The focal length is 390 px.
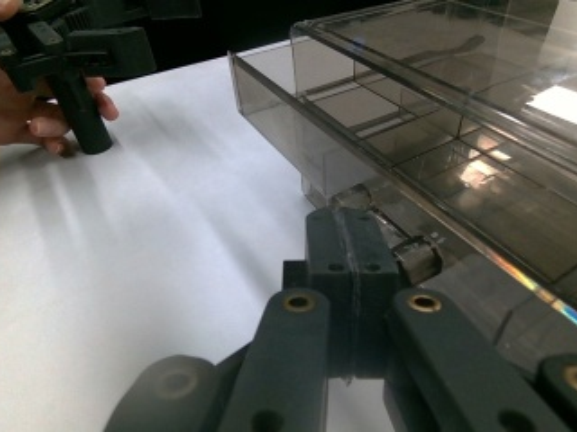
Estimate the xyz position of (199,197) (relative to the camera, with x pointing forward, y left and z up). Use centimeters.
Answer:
(26.4, 5.9, 1.3)

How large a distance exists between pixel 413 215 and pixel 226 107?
29.4 cm

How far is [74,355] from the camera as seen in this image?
0.186 metres

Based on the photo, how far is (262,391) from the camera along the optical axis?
5.1 centimetres

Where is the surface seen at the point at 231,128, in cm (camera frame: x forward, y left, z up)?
(32.6, 4.6, 7.2)

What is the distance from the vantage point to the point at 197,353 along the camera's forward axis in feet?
0.589

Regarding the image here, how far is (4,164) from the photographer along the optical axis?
0.323 metres

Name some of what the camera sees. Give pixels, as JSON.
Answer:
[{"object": "small clear knob", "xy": [415, 258]}]

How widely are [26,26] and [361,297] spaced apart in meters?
0.270

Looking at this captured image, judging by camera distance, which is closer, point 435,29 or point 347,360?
point 347,360

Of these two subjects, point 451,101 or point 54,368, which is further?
point 54,368

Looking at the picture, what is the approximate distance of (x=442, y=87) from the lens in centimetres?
12.3

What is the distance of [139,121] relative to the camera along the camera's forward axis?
13.87 inches

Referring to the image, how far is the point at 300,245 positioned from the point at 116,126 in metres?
0.225

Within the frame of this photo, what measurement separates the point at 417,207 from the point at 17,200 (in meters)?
0.294

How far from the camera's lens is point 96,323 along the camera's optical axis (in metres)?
0.198

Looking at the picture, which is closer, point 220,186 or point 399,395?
point 399,395

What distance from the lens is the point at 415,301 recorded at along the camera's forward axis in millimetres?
68
